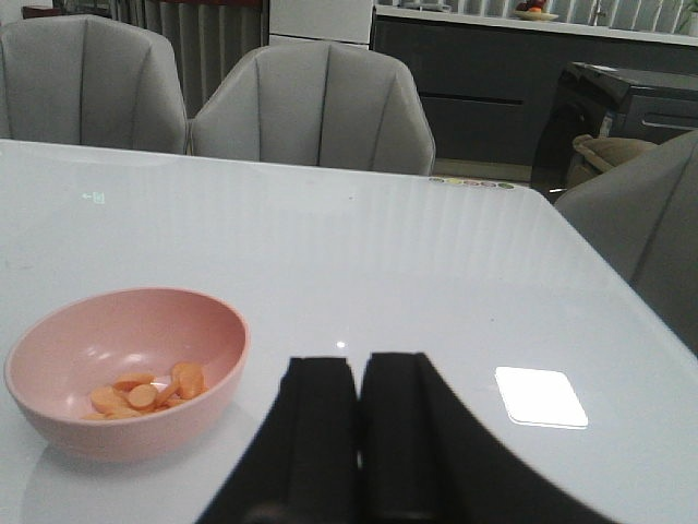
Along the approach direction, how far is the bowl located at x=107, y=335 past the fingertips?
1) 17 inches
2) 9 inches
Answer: 2
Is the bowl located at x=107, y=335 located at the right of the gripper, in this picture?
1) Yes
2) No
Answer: 2
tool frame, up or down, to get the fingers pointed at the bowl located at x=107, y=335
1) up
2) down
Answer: 2
